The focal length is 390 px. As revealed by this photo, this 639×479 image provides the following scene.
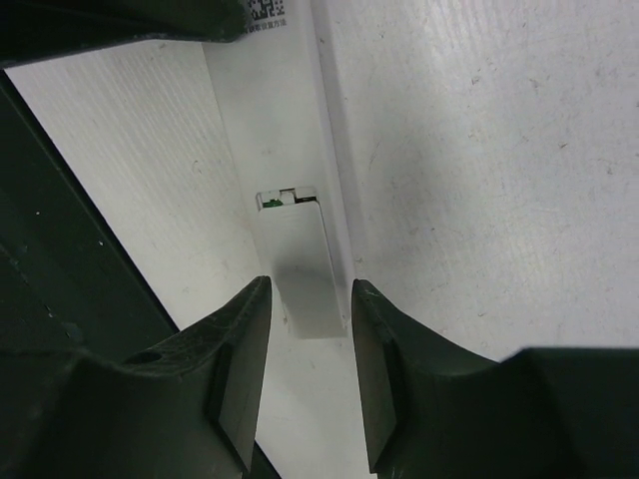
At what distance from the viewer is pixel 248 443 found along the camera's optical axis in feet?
0.33

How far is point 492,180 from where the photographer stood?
150 mm

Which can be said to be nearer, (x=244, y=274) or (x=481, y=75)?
(x=481, y=75)

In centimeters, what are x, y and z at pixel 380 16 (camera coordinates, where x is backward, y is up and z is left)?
(-13.3, 7.6, -2.2)

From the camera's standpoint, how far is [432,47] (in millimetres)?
135

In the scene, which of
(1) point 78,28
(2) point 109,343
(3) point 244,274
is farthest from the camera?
(2) point 109,343

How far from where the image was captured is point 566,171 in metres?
0.14

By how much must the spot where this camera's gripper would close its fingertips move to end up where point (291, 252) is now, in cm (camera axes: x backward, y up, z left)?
(-0.3, 1.3, 0.7)

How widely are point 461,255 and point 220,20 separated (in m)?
0.12

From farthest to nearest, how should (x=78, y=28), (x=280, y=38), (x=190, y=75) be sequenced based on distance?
(x=190, y=75), (x=280, y=38), (x=78, y=28)

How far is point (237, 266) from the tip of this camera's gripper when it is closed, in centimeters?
5.2

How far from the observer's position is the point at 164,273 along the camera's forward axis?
19.6 centimetres

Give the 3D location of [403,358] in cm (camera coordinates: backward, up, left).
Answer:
(-7.4, -2.3, -1.6)

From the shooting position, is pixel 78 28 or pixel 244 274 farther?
pixel 244 274

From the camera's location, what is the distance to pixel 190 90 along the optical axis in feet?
0.51

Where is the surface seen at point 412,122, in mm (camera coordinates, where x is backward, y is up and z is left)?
(-146, 43, -36)

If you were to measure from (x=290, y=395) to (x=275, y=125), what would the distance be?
0.15 m

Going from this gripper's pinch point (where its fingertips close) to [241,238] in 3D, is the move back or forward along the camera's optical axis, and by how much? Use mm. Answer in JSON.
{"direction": "forward", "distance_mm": 31}

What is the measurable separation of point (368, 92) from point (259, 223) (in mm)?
63

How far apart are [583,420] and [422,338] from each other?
0.06 m

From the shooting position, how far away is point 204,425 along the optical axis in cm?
6.1

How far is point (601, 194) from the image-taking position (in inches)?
5.72

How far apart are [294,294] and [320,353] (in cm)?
5.6

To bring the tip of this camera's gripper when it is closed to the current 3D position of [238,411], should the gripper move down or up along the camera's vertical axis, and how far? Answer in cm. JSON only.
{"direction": "down", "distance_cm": 1.9}

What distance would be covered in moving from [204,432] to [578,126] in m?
0.15

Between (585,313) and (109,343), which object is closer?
(585,313)

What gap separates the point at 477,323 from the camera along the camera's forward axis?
0.18 m
